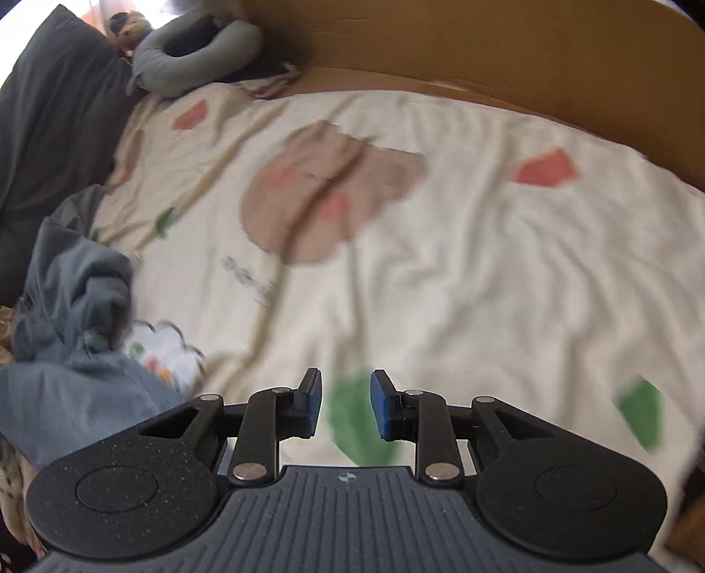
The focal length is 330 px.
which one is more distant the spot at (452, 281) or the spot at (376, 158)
the spot at (376, 158)
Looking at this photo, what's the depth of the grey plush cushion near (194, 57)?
434 mm
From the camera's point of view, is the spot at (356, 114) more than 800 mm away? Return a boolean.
false
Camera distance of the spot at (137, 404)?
251 mm
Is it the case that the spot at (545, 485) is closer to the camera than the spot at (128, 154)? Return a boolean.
true
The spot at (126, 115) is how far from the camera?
497 mm
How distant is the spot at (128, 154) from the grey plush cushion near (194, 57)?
238 mm
